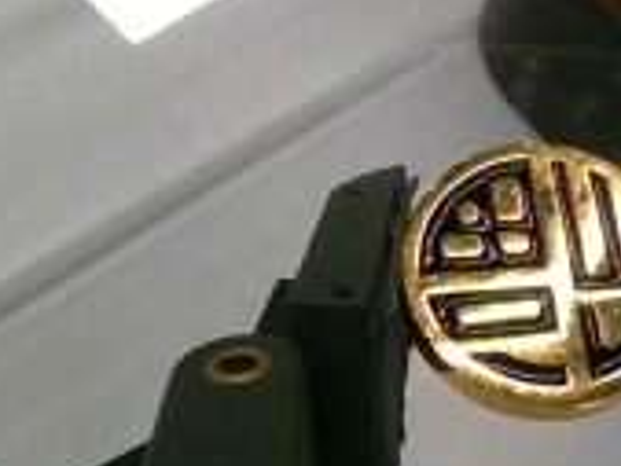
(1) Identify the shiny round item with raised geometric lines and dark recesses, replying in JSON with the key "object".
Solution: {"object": "round gold knob or medallion"}
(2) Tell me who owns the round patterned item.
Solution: I can't tell from the photo who owns it.
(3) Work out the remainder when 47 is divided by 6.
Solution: The remainder is 5, since 6 times 7 is 42.
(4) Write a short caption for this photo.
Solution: Close-up beside a robot gripper
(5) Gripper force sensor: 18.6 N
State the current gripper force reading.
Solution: 18.6 N
(6) Is the spot at (x=211, y=210) nearer to the point the photo was taken from than the round gold knob near (x=538, y=284)? Reply YES or NO.
Solution: NO.
